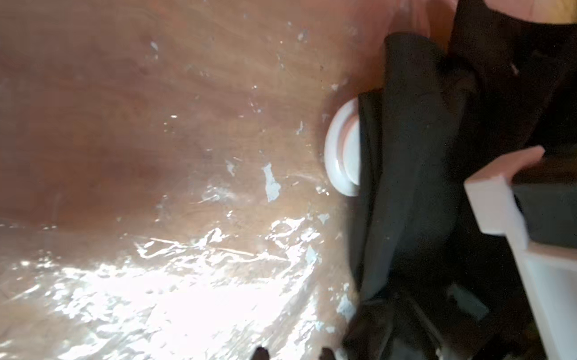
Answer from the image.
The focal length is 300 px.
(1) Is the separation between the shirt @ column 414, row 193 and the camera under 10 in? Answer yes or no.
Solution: yes
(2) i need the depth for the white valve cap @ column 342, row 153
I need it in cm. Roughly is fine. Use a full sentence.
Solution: In camera coordinates, the white valve cap @ column 342, row 153 has a depth of 18 cm.
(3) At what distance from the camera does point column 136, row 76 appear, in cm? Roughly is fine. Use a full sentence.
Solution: Point column 136, row 76 has a depth from the camera of 12 cm.
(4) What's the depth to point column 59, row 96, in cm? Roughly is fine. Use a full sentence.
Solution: The camera sees point column 59, row 96 at a depth of 11 cm.
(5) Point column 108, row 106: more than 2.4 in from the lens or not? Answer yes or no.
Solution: yes
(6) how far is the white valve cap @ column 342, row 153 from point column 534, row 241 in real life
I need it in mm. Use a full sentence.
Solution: The distance of point column 534, row 241 from the white valve cap @ column 342, row 153 is about 99 mm.
